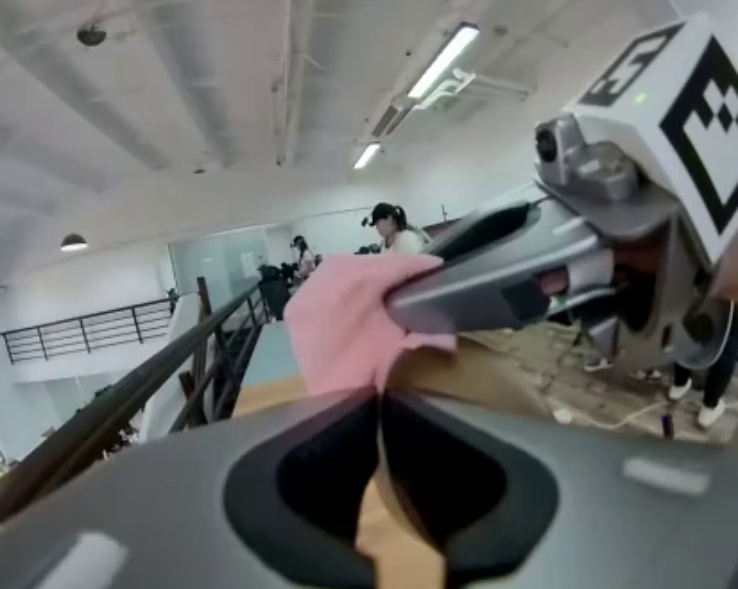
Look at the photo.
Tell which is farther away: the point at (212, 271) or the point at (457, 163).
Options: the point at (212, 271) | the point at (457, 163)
the point at (212, 271)

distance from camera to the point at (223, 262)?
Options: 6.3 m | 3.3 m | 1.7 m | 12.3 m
6.3 m

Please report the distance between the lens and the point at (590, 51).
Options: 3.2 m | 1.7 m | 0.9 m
1.7 m

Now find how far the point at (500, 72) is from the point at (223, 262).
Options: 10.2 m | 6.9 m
6.9 m

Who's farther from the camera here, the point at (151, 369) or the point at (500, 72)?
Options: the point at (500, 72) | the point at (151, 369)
the point at (500, 72)

